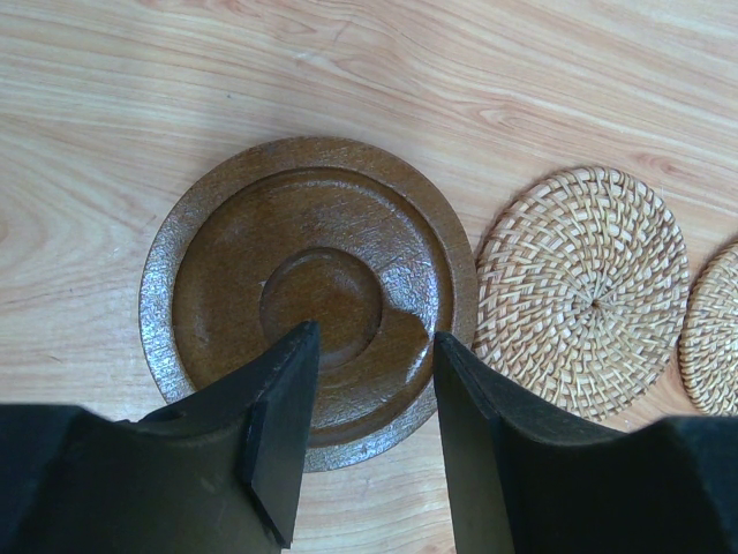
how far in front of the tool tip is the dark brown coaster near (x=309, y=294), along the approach 1 centimetre or so.
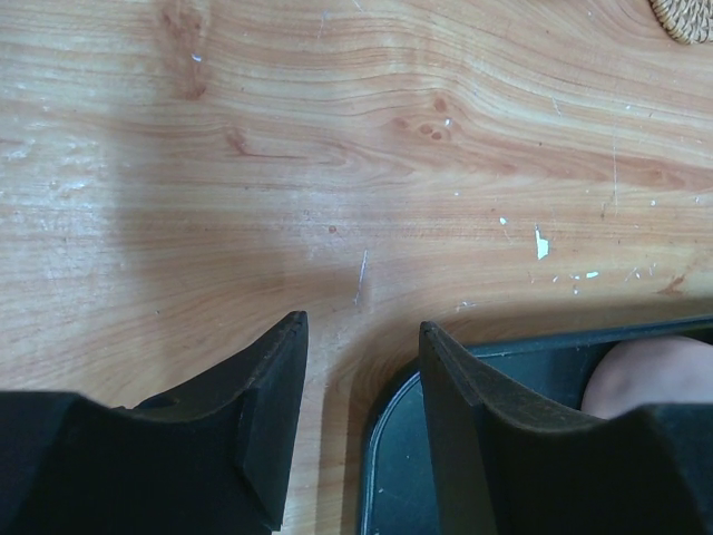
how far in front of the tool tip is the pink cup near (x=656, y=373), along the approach 2 centimetres or so.
